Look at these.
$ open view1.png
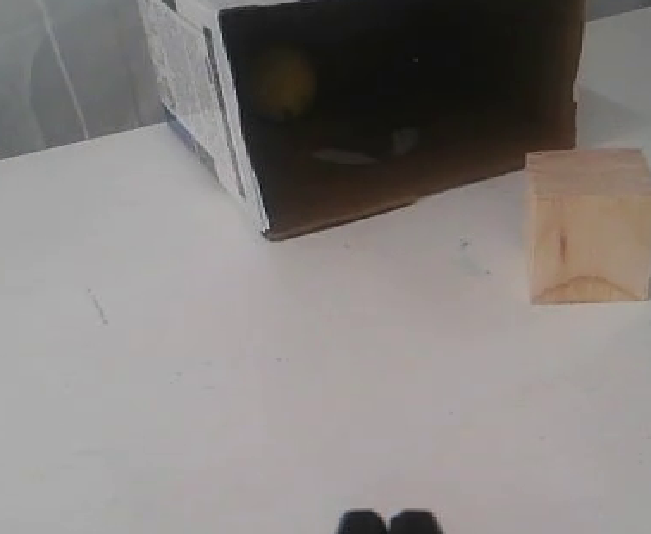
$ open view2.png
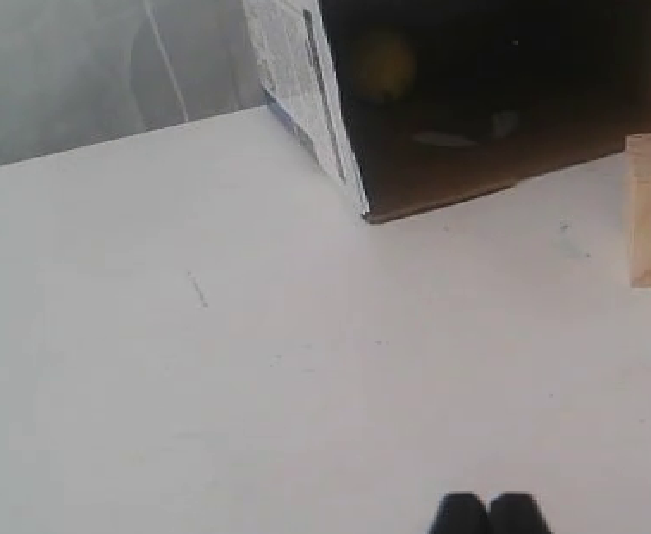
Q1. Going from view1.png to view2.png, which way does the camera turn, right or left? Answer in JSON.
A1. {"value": "left"}

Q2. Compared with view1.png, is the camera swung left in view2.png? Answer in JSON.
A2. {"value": "yes"}

